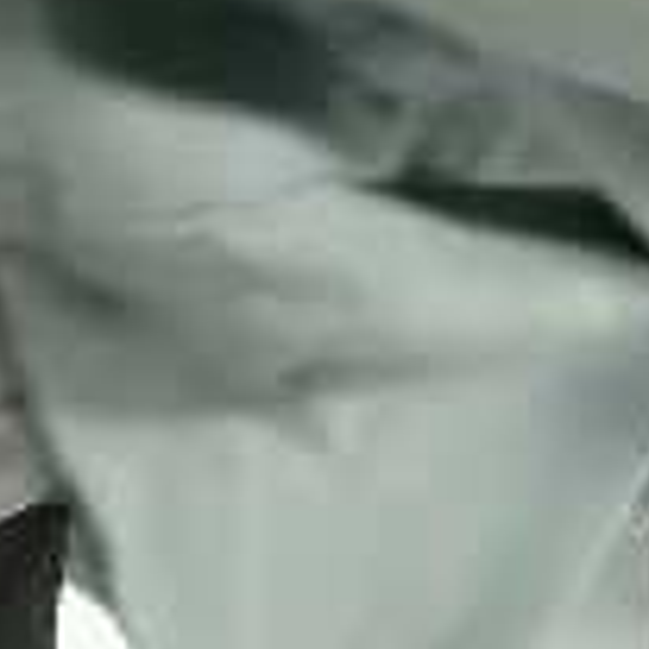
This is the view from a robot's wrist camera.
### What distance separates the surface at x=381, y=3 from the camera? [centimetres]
18.8cm

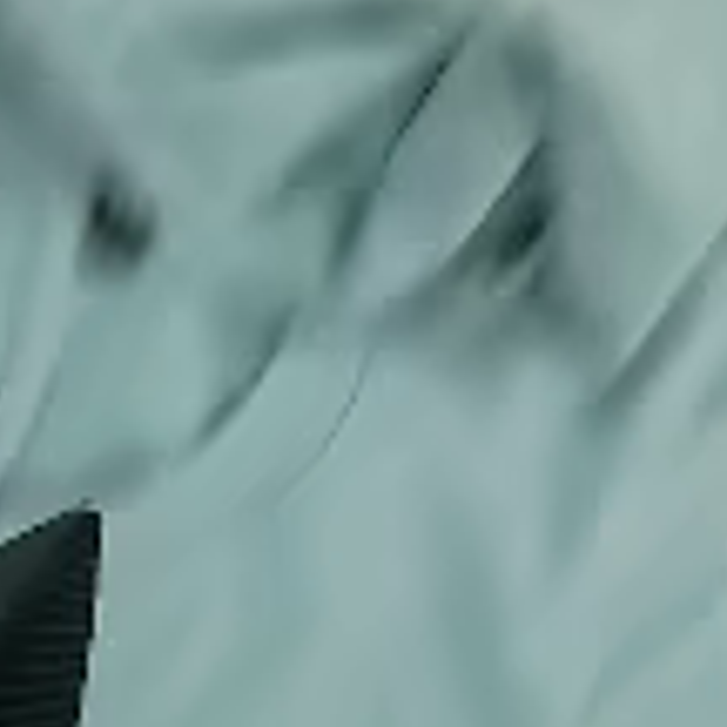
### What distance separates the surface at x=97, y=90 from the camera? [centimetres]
35.2cm

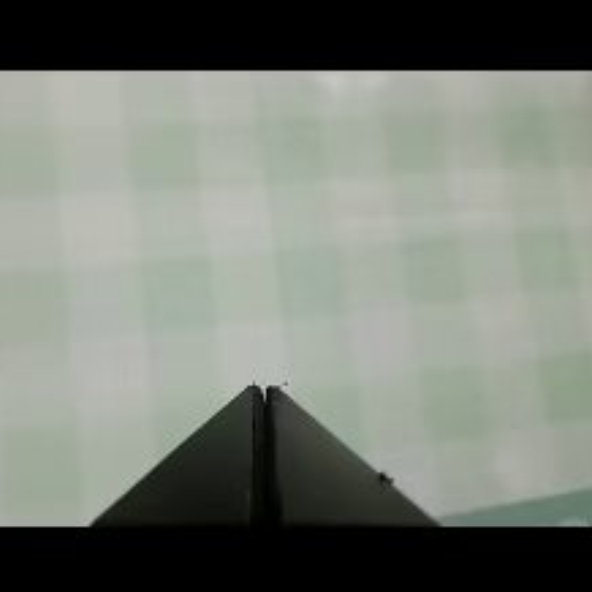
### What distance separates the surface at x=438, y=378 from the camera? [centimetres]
38.4cm

